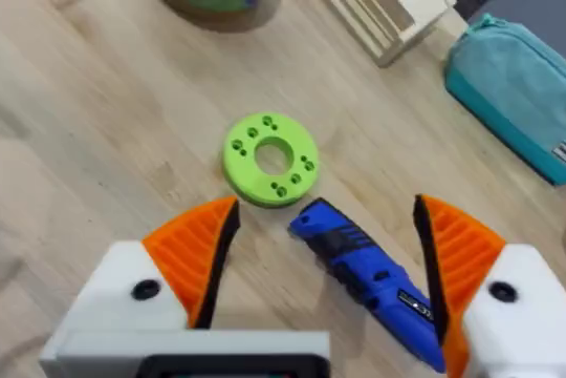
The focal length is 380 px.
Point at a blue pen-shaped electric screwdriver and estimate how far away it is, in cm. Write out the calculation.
Pixel: (367, 275)
Edge pixels: (360, 304), (398, 264)
Span in the image = √((398 − 360)² + (304 − 264)²) = 55 px
Physical span ≈ 4.9 cm
Depth = focal length × physical span ÷ span in the image = 380 × 4.9 ÷ 55 = 33.9 cm
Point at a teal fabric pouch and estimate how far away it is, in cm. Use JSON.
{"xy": [544, 97], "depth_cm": 43.7}
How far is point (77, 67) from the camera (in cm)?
33.0
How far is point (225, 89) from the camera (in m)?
0.374
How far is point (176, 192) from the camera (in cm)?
33.2
